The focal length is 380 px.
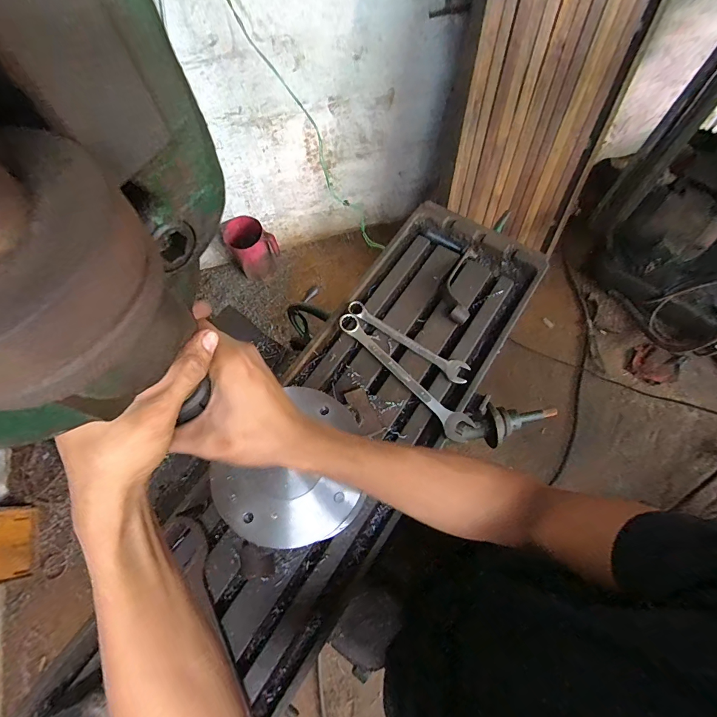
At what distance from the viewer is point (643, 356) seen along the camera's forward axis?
5.206 feet

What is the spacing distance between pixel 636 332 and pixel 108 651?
197.7 centimetres

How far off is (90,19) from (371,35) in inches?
55.64

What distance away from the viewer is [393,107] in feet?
4.46

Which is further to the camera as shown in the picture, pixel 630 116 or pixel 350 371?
pixel 630 116

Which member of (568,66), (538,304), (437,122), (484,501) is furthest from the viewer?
(538,304)

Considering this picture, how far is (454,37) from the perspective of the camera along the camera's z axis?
119.5 cm

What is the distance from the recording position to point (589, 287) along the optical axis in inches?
66.78

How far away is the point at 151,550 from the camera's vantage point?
0.25m

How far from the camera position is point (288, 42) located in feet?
3.65

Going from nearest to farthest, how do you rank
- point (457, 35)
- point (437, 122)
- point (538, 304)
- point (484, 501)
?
point (484, 501) → point (457, 35) → point (437, 122) → point (538, 304)

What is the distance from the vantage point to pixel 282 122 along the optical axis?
1306 mm

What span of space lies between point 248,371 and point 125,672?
7.74 inches

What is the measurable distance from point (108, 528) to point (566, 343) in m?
1.76

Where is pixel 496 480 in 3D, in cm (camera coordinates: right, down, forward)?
(13.0, 11.4, 36.0)

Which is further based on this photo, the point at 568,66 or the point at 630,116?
the point at 630,116

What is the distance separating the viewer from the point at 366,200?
1695 mm

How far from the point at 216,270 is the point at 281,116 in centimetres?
75.3

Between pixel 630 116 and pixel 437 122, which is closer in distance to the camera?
pixel 437 122

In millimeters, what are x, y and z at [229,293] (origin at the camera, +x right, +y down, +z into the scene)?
(-594, -298, 1765)

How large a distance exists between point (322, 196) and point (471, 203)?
2.046 feet

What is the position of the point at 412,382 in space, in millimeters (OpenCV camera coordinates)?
(83, 37, 588)

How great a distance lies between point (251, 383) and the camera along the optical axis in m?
0.27
